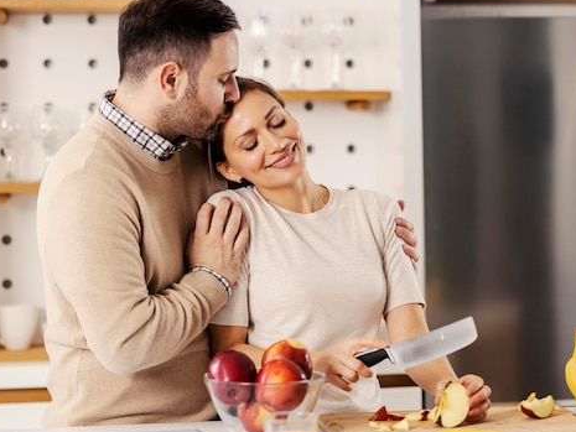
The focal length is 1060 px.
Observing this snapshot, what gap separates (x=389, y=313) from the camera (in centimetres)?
215

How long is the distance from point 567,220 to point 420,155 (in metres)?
0.52

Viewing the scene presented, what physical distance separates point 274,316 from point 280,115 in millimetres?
397

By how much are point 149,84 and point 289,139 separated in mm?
294

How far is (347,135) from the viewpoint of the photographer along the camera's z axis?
374 cm

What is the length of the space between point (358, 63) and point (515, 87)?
2.11ft

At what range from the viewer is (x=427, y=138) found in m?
3.34

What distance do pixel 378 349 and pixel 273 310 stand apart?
0.36m

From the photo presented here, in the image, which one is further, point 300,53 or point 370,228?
point 300,53

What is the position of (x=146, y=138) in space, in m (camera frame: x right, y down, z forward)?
(-0.27, -0.15, 2.06)

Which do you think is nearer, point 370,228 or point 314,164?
point 370,228

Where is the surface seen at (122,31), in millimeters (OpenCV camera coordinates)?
(-331, -369, 2121)

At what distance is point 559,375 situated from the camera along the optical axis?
336 cm

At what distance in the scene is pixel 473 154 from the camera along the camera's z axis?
331cm

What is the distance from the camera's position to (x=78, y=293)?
184 cm

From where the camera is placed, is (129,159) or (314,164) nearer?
(129,159)

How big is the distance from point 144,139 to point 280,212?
311mm

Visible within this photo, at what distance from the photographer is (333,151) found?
3735 millimetres

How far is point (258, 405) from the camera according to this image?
62.0 inches

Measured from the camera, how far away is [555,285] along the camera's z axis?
336 cm

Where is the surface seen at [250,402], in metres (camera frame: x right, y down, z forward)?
(-0.06, 0.28, 1.58)
